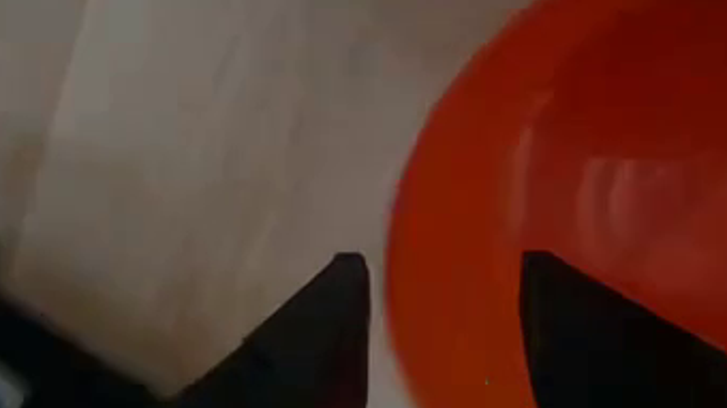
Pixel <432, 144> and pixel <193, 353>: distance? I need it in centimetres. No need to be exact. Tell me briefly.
The estimated distance from pixel <193, 353> to pixel <432, 144> is 10 cm.
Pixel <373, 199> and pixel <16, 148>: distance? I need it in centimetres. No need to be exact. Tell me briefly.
The estimated distance from pixel <16, 148> to pixel <373, 199> is 10 cm.
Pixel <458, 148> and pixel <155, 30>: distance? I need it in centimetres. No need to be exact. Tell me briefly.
The estimated distance from pixel <155, 30> to pixel <458, 148> is 7 cm.
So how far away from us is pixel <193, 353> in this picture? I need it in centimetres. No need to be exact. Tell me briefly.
Pixel <193, 353> appears at a camera distance of 20 cm.
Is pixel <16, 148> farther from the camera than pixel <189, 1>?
Yes
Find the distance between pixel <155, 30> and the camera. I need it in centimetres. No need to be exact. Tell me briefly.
Pixel <155, 30> has a depth from the camera of 16 cm.
